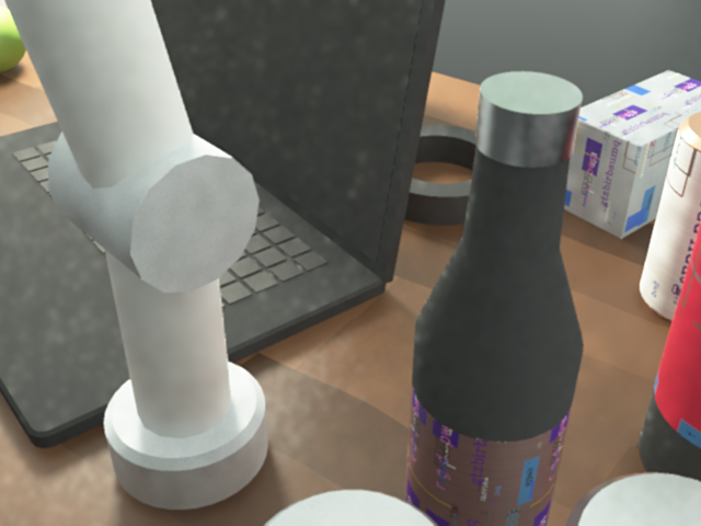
The image puts the laptop seen at x=254, y=101 at a depth of 61.8 cm.
Between pixel x=138, y=299 and the bottle seen at x=501, y=322, the more distant from the lens is pixel x=138, y=299.
Of the two, pixel x=100, y=296 and pixel x=438, y=152, the one nearest the camera is pixel x=100, y=296.
Comparing pixel x=338, y=55 with pixel x=104, y=175, the nearer to the camera is pixel x=104, y=175.
From the bottle seen at x=501, y=322 to the laptop seen at x=254, y=101 it is 38.8 cm.
The Euclidean distance from the box seen at x=632, y=149 to pixel x=104, y=175 measures 37.4 cm.
The depth at the box seen at x=632, y=149 is 56.5 cm.
Measured from the camera, the farther of pixel x=349, y=92 and pixel x=439, y=465 is pixel x=349, y=92.
